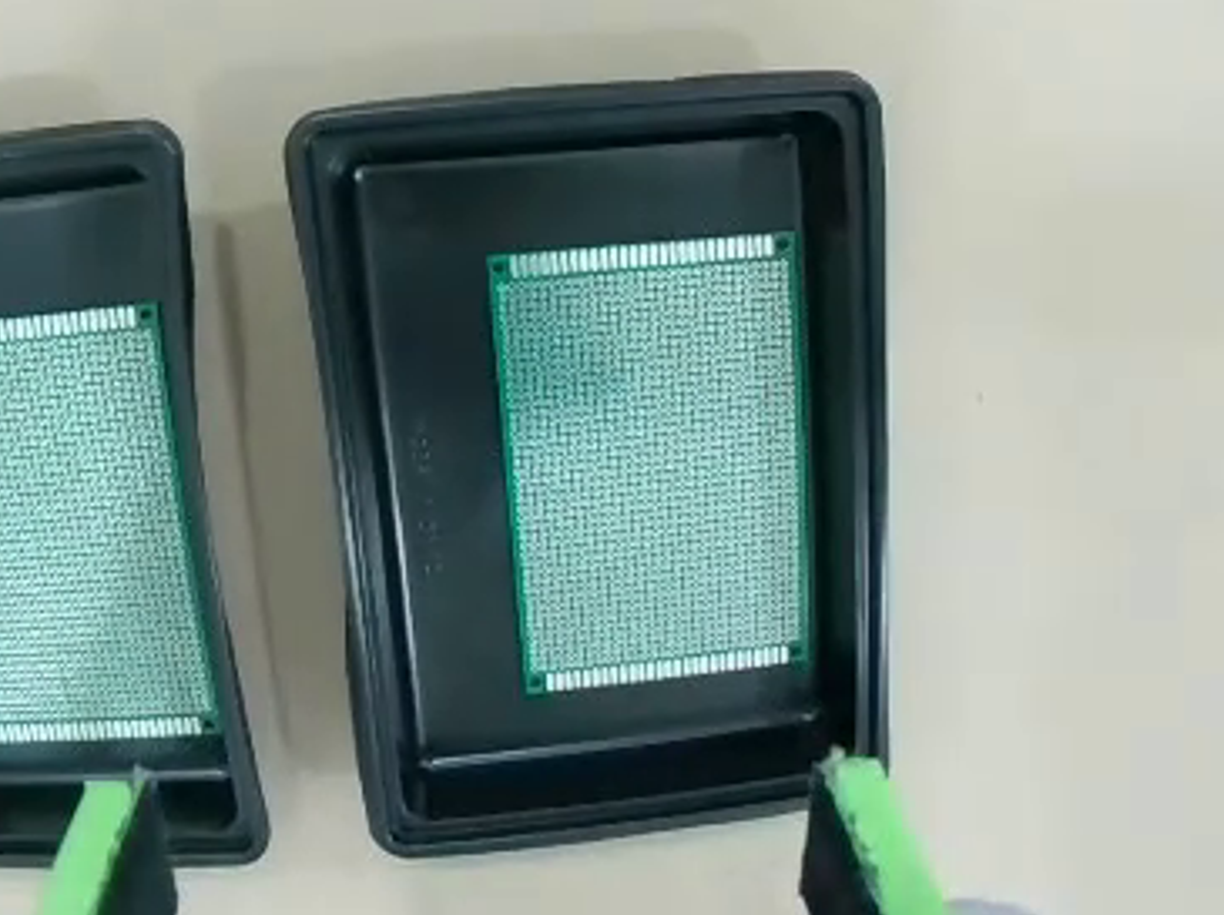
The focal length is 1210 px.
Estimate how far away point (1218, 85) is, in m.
0.304
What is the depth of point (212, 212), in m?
0.297
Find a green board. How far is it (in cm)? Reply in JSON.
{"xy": [655, 397], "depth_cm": 31.3}
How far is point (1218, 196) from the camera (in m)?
0.311
